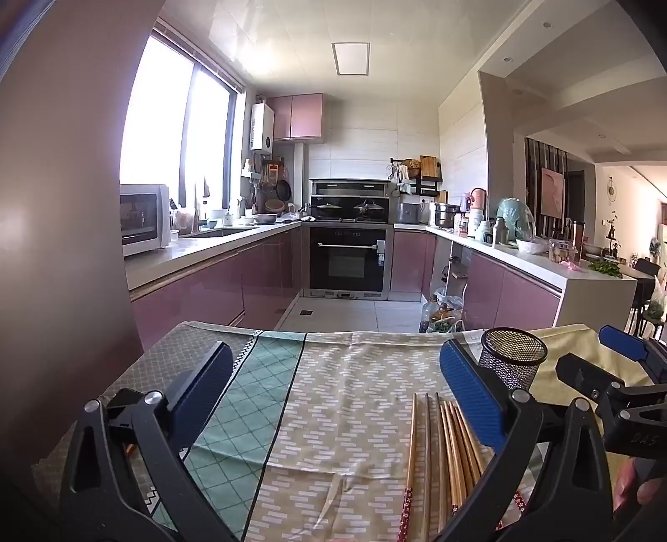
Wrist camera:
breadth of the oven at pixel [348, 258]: 2.9 feet
